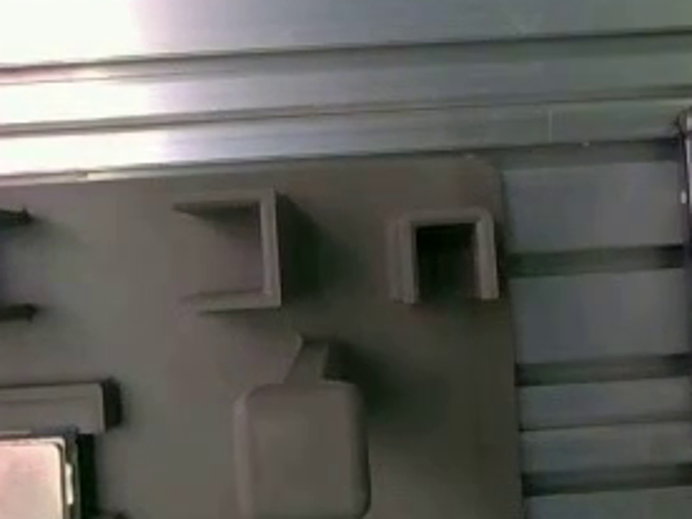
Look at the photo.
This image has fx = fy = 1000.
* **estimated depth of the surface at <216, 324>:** 0.359 m
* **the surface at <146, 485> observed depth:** 0.360 m
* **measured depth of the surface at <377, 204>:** 0.359 m
